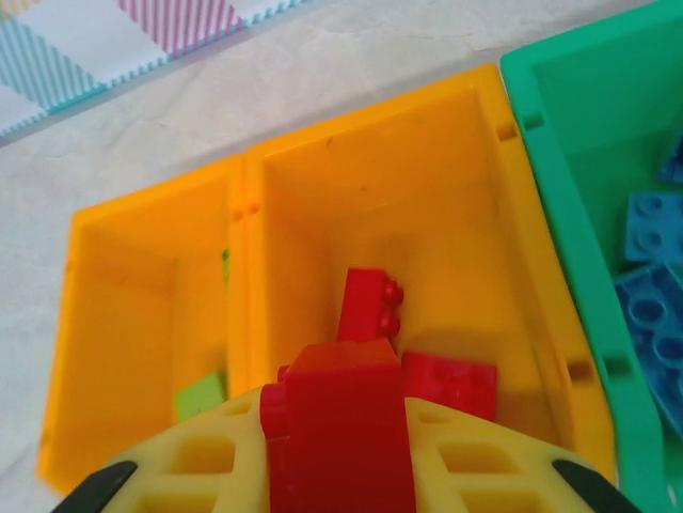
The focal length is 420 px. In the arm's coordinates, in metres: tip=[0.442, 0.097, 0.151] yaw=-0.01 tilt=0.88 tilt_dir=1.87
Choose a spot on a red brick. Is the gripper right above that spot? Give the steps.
Red brick: at (342, 413)
Going straight down, the gripper lands at: (437, 417)
Error right in the image ≈ 0.013 m, ignoring height (the point only appears left of the landing spot because of the viewpoint)
Error up in the image ≈ 0.000 m
Image right, in the arm's axes = (cos(yaw), sin(yaw)) = (cos(-0.01), sin(-0.01)) = (1.000, -0.010)
Image up, in the arm's axes = (-sin(yaw), cos(yaw)) = (0.010, 1.000)
Move = error right · image right + error up · image up = 0.013 · (1.000, -0.010) + 0.000 · (0.010, 1.000) = (0.013, 0.000) m
Target = tip + move = (0.442, 0.097) + (0.013, 0.000) = (0.455, 0.097) m
Distance to move = √(0.013² + 0.000²) = 0.013 m
Lined up (within 0.02 m)? 0.013 < 0.02, so yes
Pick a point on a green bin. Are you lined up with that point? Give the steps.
Green bin: at (598, 108)
Going straight down, the gripper lands at: (437, 417)
Error right in the image ≈ 0.090 m
Error up in the image ≈ 0.126 m
Image right, in the arm's axes = (cos(yaw), sin(yaw)) = (cos(-0.01), sin(-0.01)) = (1.000, -0.010)
Image up, in the arm's axes = (-sin(yaw), cos(yaw)) = (0.010, 1.000)
Move = error right · image right + error up · image up = 0.090 · (1.000, -0.010) + 0.126 · (0.010, 1.000) = (0.091, 0.125) m
Target = tip + move = (0.442, 0.097) + (0.091, 0.125) = (0.533, 0.222) m
Distance to move = √(0.091² + 0.125²) = 0.155 m
Lined up (within 0.02 m)? 0.155 ≥ 0.02, so no
